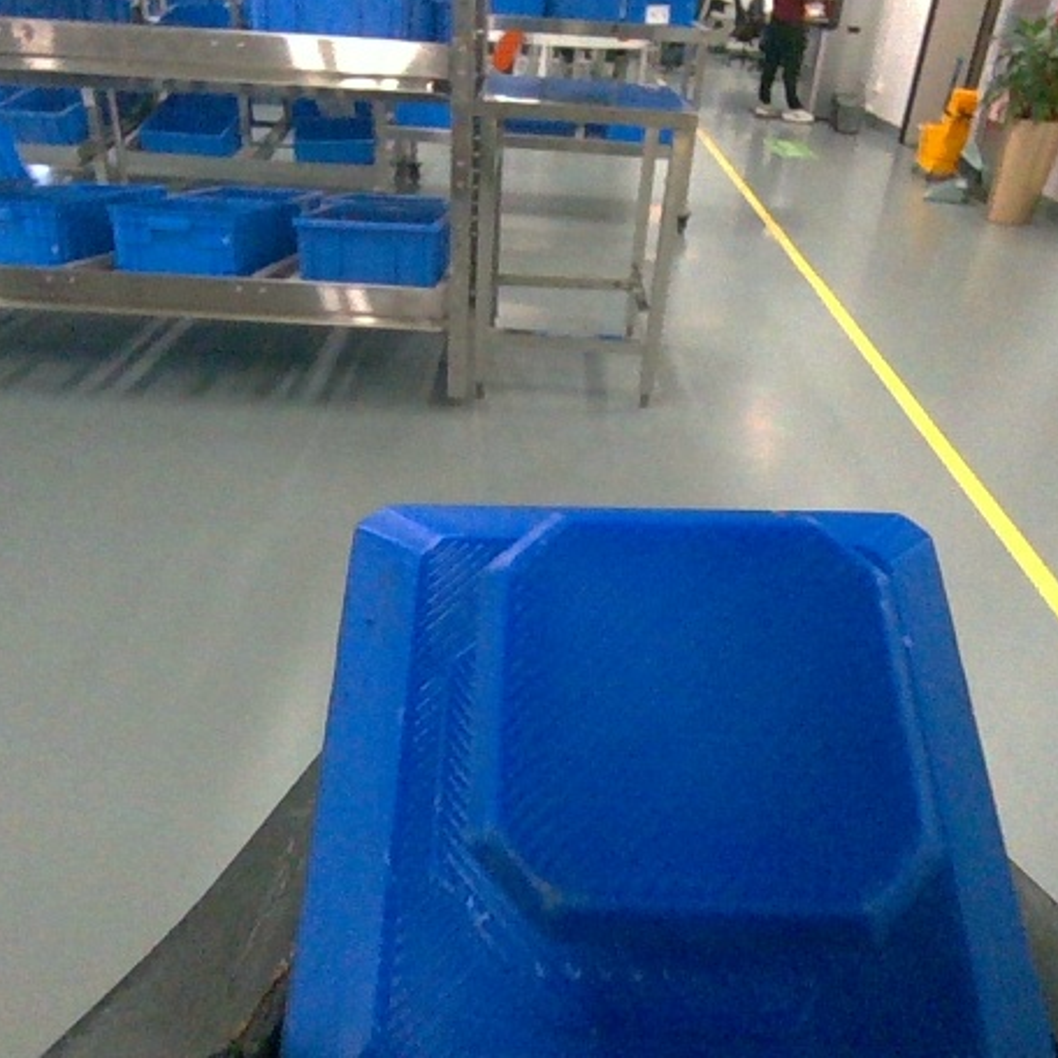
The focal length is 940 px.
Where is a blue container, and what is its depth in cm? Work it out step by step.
Location: (655, 803)
Endpoints: (321, 783), (987, 783)
Apparent span = 987 - 321 = 666 px
Actual span: about 4.6 cm
Depth = focal length * actual span / apparent span = 940 * 4.6 / 666 = 6.5 cm
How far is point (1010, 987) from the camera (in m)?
0.062
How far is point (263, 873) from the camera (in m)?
0.068
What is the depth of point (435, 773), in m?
0.062
